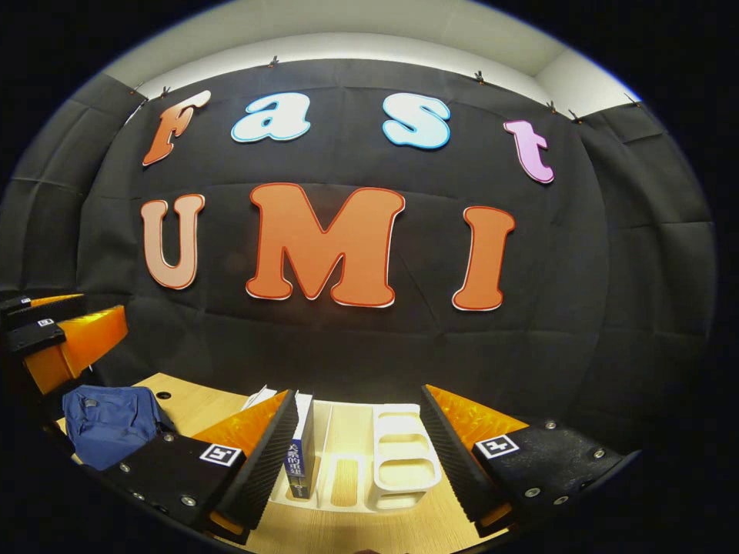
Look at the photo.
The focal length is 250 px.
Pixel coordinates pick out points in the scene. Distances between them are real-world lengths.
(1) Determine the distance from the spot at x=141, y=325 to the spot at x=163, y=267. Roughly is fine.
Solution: Looks like 0.28 m.
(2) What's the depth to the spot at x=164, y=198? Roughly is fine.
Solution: The camera is 0.50 m from the spot at x=164, y=198.
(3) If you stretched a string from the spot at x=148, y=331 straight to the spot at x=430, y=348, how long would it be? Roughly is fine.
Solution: approx 0.90 m
